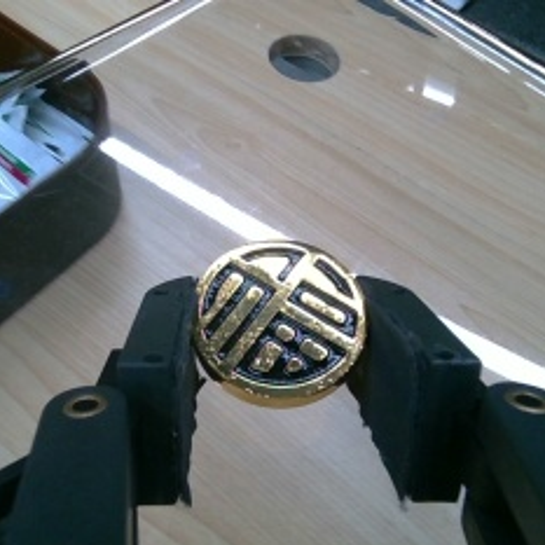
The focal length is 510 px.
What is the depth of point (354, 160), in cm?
30.7
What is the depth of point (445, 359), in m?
0.073
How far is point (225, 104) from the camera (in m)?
0.324
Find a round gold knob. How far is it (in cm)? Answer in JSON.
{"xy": [281, 302], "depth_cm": 9.5}
